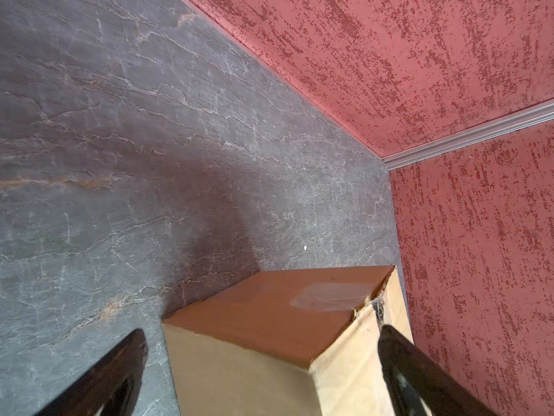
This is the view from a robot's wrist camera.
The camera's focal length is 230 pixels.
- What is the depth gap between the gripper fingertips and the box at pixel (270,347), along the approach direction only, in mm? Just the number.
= 19
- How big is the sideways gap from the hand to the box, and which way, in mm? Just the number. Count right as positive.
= 5
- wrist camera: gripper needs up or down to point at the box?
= down
